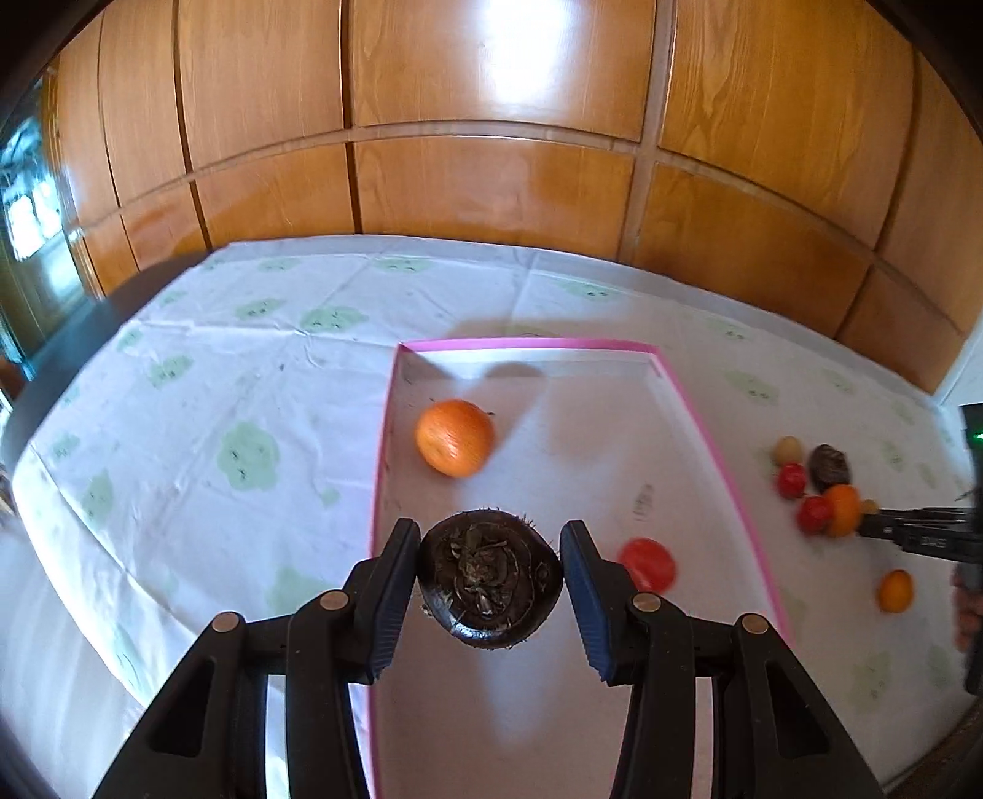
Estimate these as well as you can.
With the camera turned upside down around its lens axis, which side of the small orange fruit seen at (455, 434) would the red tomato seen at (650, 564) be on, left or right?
left
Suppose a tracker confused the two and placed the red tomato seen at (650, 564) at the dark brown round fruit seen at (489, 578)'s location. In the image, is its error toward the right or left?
left
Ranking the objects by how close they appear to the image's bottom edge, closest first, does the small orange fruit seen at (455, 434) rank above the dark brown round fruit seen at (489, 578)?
no
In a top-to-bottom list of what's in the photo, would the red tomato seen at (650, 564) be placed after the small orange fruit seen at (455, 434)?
yes
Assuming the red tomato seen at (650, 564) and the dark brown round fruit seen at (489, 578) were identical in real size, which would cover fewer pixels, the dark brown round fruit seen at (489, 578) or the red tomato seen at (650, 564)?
the red tomato
